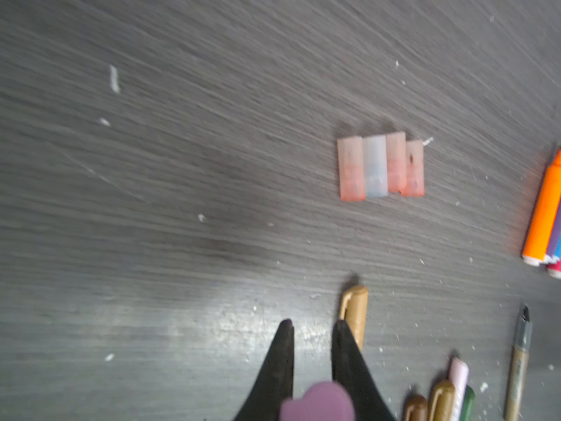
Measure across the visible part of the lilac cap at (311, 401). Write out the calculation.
Actual size ≈ 1.6 cm
Endpoints: (285, 401), (351, 401)
Size in the image = 351 - 285 = 66 px
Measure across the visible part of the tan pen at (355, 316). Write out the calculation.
Actual size ≈ 1.7 cm
Endpoints: (339, 315), (365, 318)
Size in the image = √((365 - 339)² + (318 - 315)²) = 26 px
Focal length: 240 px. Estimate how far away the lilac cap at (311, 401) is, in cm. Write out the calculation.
Depth = focal length · actual size / size in the image = 240 · 1.6 / 66 = 5.8 cm
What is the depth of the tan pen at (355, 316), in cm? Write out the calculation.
Depth = focal length · actual size / size in the image = 240 · 1.7 / 26 = 15.7 cm
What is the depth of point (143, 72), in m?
0.108
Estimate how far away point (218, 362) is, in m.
0.131
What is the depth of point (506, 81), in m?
0.213
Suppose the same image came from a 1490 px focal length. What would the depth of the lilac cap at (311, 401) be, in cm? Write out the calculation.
Depth = focal length · actual size / size in the image = 1490 · 1.6 / 66 = 36.1 cm
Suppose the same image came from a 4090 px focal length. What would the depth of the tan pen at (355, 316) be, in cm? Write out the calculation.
Depth = focal length · actual size / size in the image = 4090 · 1.7 / 26 = 267.4 cm
